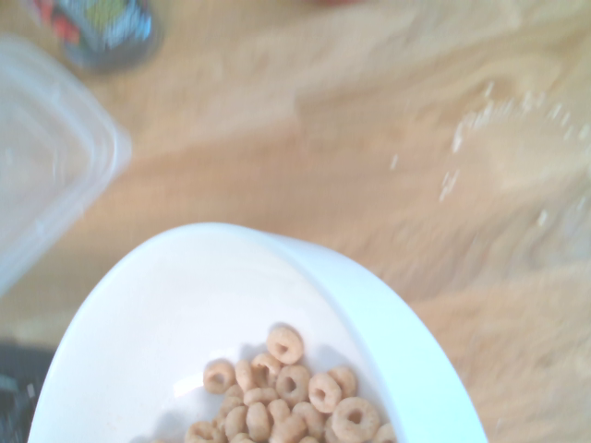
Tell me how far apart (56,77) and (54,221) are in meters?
0.102

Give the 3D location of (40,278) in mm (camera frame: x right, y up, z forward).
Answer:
(-156, -37, 344)

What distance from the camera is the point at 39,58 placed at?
15.29 inches

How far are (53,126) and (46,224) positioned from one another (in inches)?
2.62

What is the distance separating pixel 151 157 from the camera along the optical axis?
35.8 cm

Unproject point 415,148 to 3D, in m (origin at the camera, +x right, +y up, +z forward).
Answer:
(0.072, 0.043, 0.344)

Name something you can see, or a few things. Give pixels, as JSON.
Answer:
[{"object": "clear lid", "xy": [45, 157]}, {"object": "cereal", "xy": [287, 392]}]

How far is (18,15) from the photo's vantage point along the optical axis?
400 millimetres

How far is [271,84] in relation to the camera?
365 mm

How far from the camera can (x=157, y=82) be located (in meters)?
0.374

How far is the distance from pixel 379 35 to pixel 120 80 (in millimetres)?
174

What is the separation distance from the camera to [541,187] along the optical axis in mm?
328

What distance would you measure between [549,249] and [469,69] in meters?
0.121

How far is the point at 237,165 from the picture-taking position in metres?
0.351

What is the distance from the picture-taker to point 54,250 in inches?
13.73
